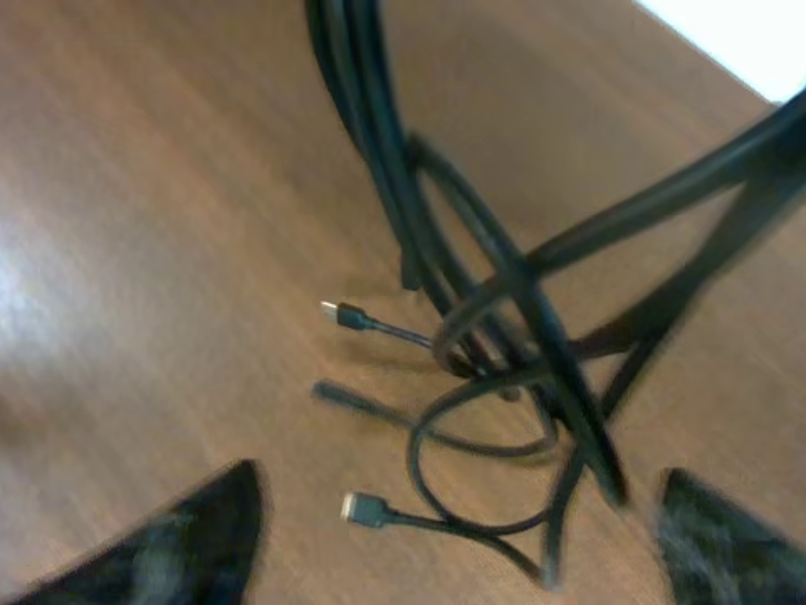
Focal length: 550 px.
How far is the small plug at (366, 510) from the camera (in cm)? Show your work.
Real size ≈ 3.2 cm
Endpoints: (342, 505), (390, 515)
Size in pixels = sqrt((390 - 342)^2 + (515 - 505)^2) = 49 px
Distance = focal length * real size / size in pixels = 550 * 3.2 / 49 = 35.9 cm
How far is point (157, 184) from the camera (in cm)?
43.2
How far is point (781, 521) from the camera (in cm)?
37.7
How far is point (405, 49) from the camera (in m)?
0.519
